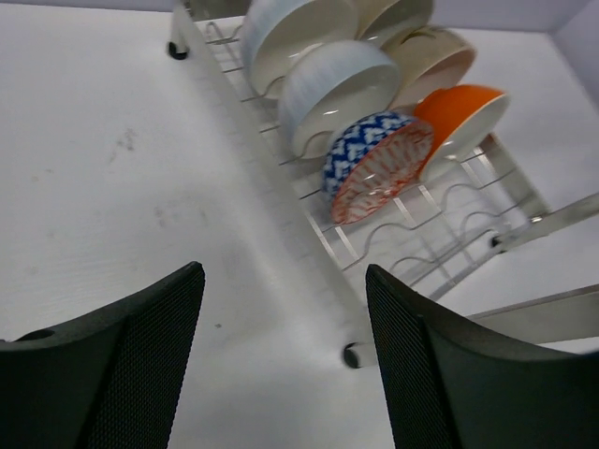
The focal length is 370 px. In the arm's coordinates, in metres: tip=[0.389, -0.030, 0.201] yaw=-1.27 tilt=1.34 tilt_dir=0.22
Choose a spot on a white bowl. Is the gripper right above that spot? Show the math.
White bowl: pixel (346, 79)
Spot straight below the gripper: (217, 337)
Error right in the image ≈ 0.062 m
Error up in the image ≈ 0.182 m
Image right, in the arm's axes = (cos(yaw), sin(yaw)) = (cos(-1.27), sin(-1.27)) = (0.296, -0.955)
Image up, in the arm's axes = (-sin(yaw), cos(yaw)) = (0.955, 0.296)
Move = error right × image right + error up × image up = 0.062 × (0.296, -0.955) + 0.182 × (0.955, 0.296) = (0.192, -0.005) m
Goal = tip + move = (0.389, -0.030) + (0.192, -0.005) = (0.581, -0.035) m
Distance to move = √(0.192² + (-0.005)²) = 0.192 m
Lined up (within 0.02 m)? 0.192 ≥ 0.02, so no
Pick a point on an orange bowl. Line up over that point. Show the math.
Orange bowl: pixel (462, 112)
Spot straight below the gripper: (217, 337)
Error right in the image ≈ 0.184 m
Error up in the image ≈ 0.193 m
Image right, in the arm's axes = (cos(yaw), sin(yaw)) = (cos(-1.27), sin(-1.27)) = (0.296, -0.955)
Image up, in the arm's axes = (-sin(yaw), cos(yaw)) = (0.955, 0.296)
Move = error right × image right + error up × image up = 0.184 × (0.296, -0.955) + 0.193 × (0.955, 0.296) = (0.239, -0.119) m
Goal = tip + move = (0.389, -0.030) + (0.239, -0.119) = (0.628, -0.149) m
Distance to move = √(0.239² + (-0.119)²) = 0.267 m
Lined up before moving (within 0.02 m)? 0.267 ≥ 0.02, so no
